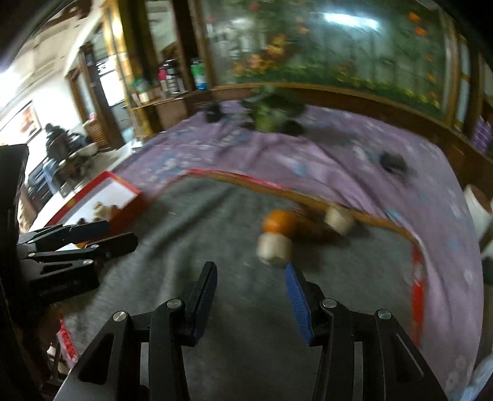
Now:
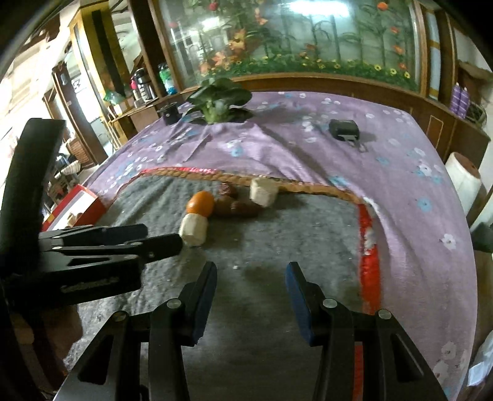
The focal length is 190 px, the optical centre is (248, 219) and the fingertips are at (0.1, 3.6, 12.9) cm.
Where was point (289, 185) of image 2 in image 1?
[359, 216]
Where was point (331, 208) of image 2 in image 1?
[393, 243]
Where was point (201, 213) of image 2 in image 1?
[287, 234]
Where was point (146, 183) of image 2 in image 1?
[200, 185]
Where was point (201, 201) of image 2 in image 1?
[285, 221]
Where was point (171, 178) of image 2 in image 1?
[232, 185]
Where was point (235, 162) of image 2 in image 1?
[301, 181]
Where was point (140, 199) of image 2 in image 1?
[195, 203]
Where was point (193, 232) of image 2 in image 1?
[283, 254]
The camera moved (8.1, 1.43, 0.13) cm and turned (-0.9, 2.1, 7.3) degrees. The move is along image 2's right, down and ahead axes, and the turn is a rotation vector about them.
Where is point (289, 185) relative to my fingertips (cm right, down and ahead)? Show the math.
Match in image 1: (359, 216)
Lens distortion: too large to triangulate
Depth by eye ~ 21.3 cm
Right of the camera = (x - centre x) * depth / focal length = (289 - 248) * 21.3 / 190 = 4.6 cm
Down from the camera = (y - centre y) * depth / focal length = (185 - 219) * 21.3 / 190 = -3.8 cm
From the fingertips = (right, down, depth) - fingertips = (4.6, -3.8, 21.3) - (0.1, 3.6, 12.9) = (4.5, -7.4, 8.4) cm
Between the fingers? no
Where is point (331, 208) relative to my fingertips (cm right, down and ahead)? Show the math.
Match in image 1: (393, 243)
Lens distortion: too large to triangulate
Depth by eye ~ 18.0 cm
Right of the camera ~ 8.4 cm
Down from the camera ~ -1.1 cm
From the fingertips = (right, down, depth) - fingertips = (8.4, -1.1, 18.0) - (0.1, 3.6, 12.9) = (8.3, -4.7, 5.1) cm
Between the fingers? no
